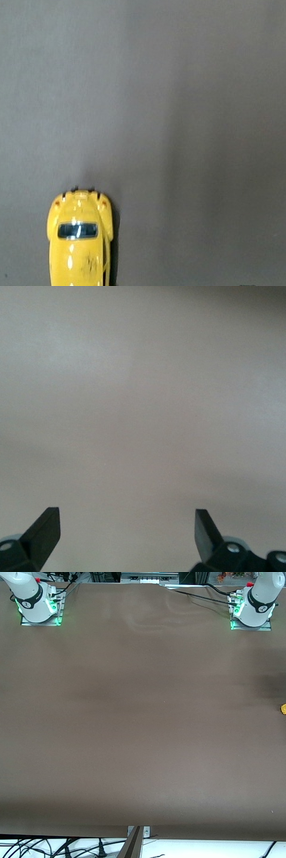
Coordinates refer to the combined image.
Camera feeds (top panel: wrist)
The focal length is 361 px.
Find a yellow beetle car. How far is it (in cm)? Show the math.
Pixel: (80, 261)
Edge pixels: (50, 261), (112, 260)
Span in pixels = sqrt((112 - 50)^2 + (261 - 260)^2) = 62 px
Real span: about 4.3 cm
Distance = focal length * real span / span in pixels = 361 * 4.3 / 62 = 25.0 cm
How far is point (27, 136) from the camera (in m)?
0.254
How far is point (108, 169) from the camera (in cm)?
26.3
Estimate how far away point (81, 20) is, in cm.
24.5
